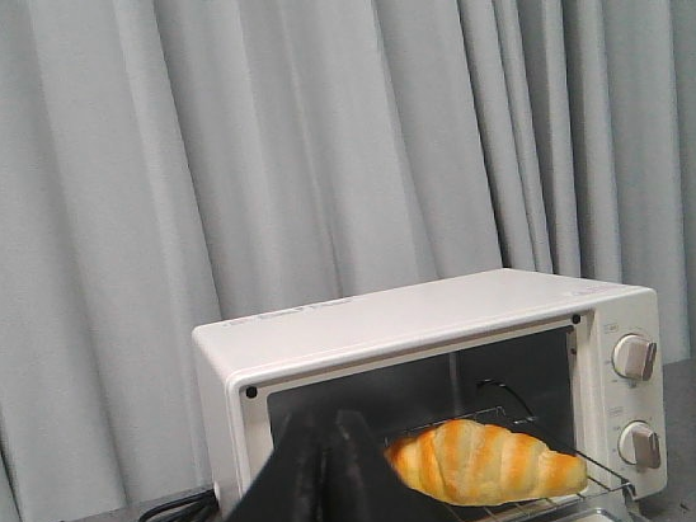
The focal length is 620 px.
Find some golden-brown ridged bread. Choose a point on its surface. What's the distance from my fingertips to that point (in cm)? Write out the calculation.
Where the fingertips would meet: pixel (321, 457), depth: about 11.6 cm
Golden-brown ridged bread: pixel (465, 462), depth: about 45.3 cm
Ahead = object depth - fingertip depth = 45.3 - 11.6 = 33.7 cm
Right of the fingertips: about 10.3 cm
Down from the fingertips: about 9.9 cm
Straight-line distance = sqrt(ahead^2 + right^2 + down^2) = sqrt(33.7^2 + 10.3^2 + 9.9^2) = 36.6 cm
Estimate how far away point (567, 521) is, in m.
0.491
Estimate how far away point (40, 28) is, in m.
0.650
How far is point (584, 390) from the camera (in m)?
0.515
